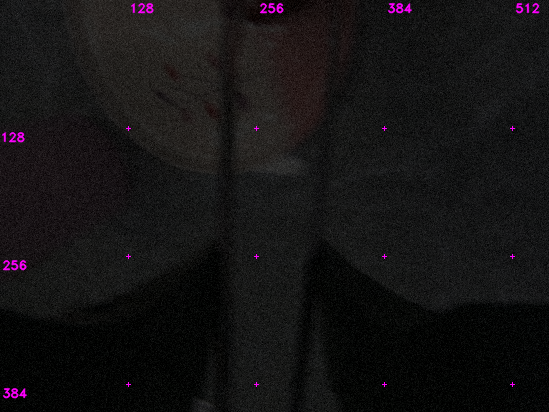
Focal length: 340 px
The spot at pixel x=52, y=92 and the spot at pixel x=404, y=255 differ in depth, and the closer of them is the spot at pixel x=404, y=255.
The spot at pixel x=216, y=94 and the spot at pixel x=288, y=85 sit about 2.1 inches from each other.
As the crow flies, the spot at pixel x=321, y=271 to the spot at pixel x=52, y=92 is 12.0 inches.
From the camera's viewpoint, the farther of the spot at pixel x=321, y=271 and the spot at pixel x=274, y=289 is the spot at pixel x=274, y=289.
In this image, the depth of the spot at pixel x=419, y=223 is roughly 9.5 inches.
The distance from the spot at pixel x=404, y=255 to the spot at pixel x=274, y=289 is 4.7 inches.
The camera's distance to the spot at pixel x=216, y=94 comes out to 9.5 inches.
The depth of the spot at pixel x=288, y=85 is 8.7 inches.
